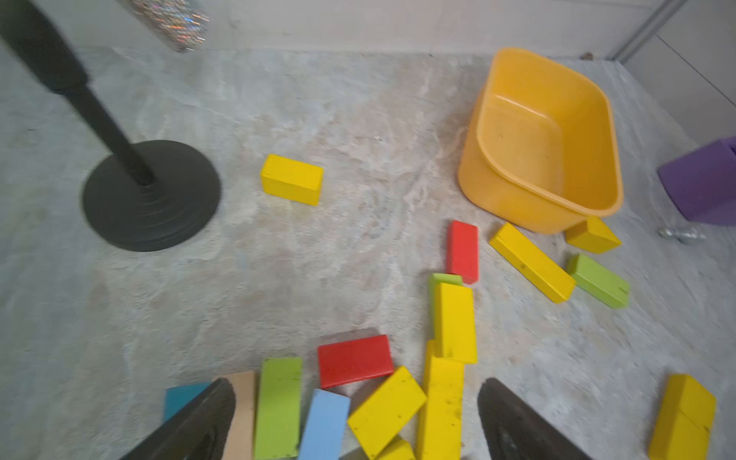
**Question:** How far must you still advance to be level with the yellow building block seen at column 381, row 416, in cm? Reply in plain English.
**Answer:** The approach depth from the fingertips to the yellow building block seen at column 381, row 416 is about 5.0 cm.

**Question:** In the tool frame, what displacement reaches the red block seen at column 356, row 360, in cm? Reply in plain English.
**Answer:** The TCP reaches the red block seen at column 356, row 360 after a tool-frame translation of 0.1 cm to the left, 7.9 cm down and 7.6 cm forward.

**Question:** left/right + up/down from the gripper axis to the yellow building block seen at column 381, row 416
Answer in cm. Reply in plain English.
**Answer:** To line the gripper up with the yellow building block seen at column 381, row 416 in its own frame, it should move 1.7 cm to the right and 10.2 cm down.

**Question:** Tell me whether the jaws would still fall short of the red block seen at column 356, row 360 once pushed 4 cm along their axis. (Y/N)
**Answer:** Y

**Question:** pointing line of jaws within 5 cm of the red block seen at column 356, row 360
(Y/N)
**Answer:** N

